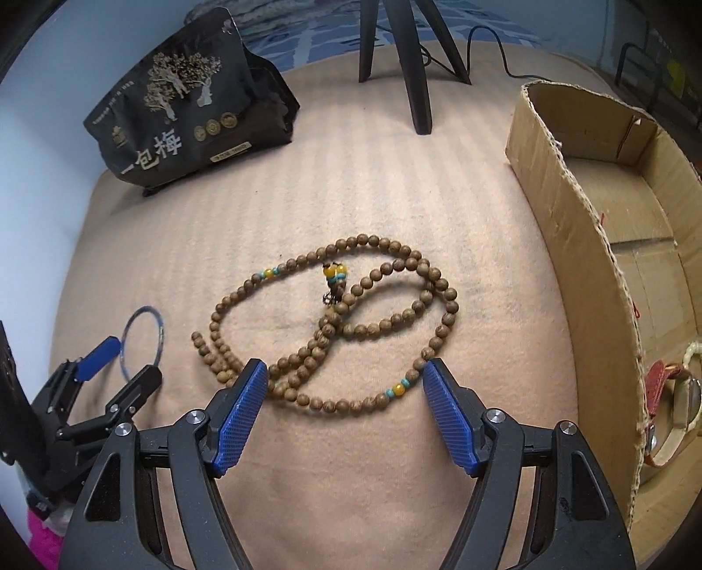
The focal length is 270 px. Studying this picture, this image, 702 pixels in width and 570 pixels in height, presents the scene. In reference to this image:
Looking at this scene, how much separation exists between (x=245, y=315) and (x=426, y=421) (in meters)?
0.120

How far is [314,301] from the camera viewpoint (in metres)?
0.151

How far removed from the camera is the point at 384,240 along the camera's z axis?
0.148 m

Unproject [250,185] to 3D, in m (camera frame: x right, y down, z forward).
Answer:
(-0.080, -0.089, 0.205)

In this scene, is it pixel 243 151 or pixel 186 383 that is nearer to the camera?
pixel 186 383

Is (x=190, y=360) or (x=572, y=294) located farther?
(x=190, y=360)

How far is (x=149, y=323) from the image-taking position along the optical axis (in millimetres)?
183

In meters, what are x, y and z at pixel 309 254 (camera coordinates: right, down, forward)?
(-0.021, -0.022, 0.159)

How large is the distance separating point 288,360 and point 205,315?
76 millimetres

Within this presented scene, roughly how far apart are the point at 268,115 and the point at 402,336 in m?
0.201

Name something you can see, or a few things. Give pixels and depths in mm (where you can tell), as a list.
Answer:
- pale bead bracelet (691, 351)
- long wooden bead necklace (334, 325)
- open cardboard box (566, 211): 84 mm
- black tripod (413, 62)
- red-strapped watch (667, 386)

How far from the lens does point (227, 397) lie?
0.087 meters

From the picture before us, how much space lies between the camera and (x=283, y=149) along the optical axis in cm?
21.4

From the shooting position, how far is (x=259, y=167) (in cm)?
21.2

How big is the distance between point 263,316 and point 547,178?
0.564 ft

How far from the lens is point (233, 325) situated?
0.523ft

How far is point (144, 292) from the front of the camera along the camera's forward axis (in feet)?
0.653

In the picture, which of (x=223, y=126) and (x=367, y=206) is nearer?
(x=367, y=206)
